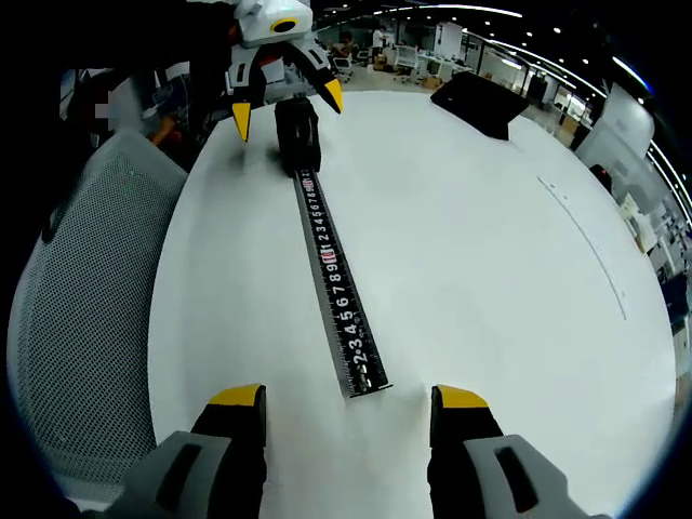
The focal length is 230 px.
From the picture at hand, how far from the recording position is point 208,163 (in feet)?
0.964

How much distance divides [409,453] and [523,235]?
22.8 cm

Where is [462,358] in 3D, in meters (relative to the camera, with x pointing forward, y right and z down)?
(0.137, 0.078, 0.058)

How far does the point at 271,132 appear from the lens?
32.8cm

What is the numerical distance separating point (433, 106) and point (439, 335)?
1.680 ft

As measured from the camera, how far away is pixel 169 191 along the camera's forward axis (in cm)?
25.9

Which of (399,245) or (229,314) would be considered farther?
(399,245)

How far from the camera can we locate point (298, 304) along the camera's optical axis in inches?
6.39

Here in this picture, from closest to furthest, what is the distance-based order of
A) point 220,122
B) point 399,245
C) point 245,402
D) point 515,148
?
point 245,402, point 399,245, point 515,148, point 220,122

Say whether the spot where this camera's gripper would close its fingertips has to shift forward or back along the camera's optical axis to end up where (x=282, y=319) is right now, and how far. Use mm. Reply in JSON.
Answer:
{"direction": "forward", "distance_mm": 31}

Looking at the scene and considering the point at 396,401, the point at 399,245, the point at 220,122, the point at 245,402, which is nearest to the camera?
the point at 245,402

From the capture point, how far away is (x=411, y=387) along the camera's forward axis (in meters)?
0.129

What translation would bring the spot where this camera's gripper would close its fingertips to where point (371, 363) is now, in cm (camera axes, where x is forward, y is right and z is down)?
(0.9, 1.0, -0.6)

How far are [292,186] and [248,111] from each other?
4.84 inches

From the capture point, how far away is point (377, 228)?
0.652ft

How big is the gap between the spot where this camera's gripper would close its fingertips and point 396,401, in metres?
0.031

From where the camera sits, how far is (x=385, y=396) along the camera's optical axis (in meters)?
0.128

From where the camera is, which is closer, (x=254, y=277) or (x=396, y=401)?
(x=396, y=401)

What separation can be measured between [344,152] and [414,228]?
156mm

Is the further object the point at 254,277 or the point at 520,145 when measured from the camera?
the point at 520,145

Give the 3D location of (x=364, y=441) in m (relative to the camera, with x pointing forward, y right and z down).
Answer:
(0.113, 0.009, 0.103)

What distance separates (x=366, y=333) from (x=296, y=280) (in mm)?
67

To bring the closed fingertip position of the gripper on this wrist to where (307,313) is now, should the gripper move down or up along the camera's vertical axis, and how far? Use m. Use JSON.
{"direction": "up", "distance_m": 0.034}

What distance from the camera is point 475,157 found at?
10.53 inches

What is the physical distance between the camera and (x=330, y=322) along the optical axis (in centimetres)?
15.2

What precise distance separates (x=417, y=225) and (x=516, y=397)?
17.0 cm

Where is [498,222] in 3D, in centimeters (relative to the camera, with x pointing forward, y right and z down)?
(19.8, 15.6, -5.4)
